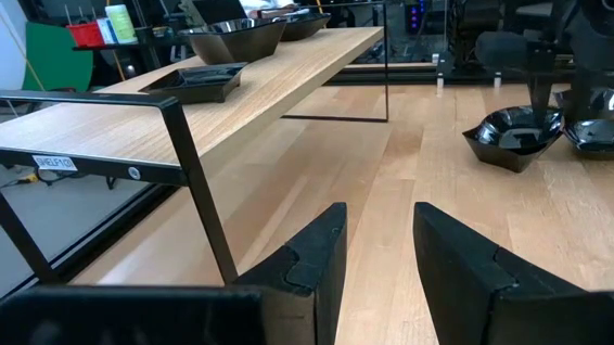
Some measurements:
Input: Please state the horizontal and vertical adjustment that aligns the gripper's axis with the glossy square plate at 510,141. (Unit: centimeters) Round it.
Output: Right 18 centimeters; down 7 centimeters
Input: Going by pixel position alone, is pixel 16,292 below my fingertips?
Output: Yes
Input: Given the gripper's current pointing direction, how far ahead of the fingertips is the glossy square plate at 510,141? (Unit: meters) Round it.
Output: Approximately 0.30 meters
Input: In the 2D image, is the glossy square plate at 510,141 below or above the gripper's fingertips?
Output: Above
